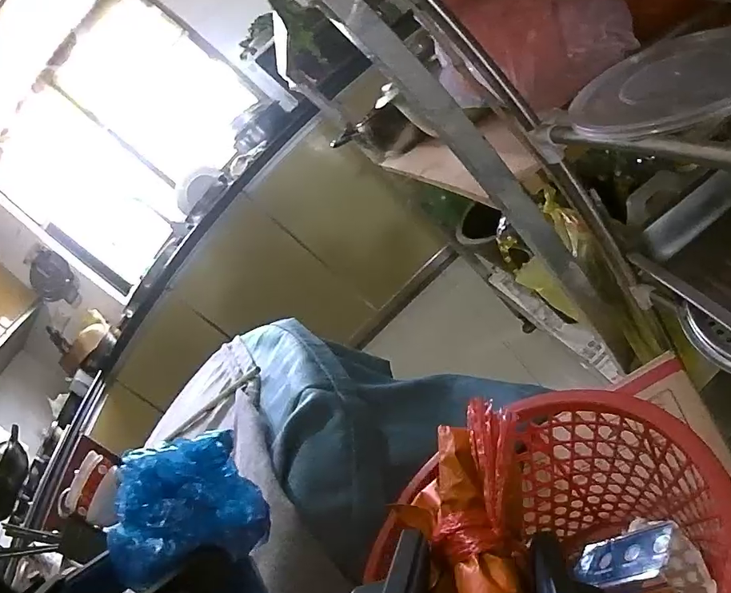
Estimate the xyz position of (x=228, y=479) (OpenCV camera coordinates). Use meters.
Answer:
(-0.056, 0.067, 0.177)

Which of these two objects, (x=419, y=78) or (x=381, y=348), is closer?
(x=419, y=78)

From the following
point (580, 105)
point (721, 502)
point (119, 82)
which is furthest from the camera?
point (119, 82)

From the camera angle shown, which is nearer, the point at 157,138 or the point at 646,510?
the point at 646,510

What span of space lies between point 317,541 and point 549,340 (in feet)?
3.195

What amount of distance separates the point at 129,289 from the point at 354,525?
2.294 meters

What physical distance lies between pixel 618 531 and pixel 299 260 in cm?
150.5

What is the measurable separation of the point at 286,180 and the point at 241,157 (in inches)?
9.57

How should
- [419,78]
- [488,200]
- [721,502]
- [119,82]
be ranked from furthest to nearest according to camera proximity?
[119,82], [488,200], [419,78], [721,502]

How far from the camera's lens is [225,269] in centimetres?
169.0

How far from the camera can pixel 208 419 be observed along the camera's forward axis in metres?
0.631

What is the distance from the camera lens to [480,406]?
12.1cm

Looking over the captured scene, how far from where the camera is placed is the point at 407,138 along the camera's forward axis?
87.6 cm

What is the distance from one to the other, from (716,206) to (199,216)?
1669 mm

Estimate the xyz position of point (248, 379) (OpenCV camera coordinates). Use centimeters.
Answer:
(-14.4, 9.4, 58.1)

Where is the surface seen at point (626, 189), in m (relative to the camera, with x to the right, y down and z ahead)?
(0.356, -0.170, 0.620)

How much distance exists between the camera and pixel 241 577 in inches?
6.42

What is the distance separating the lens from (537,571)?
0.277ft

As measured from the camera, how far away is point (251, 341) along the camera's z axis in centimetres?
71.2

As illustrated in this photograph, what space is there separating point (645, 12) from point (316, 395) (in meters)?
0.497

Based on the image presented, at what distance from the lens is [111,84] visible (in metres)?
1.935

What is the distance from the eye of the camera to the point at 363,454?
0.383 m

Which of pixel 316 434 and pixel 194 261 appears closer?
pixel 316 434
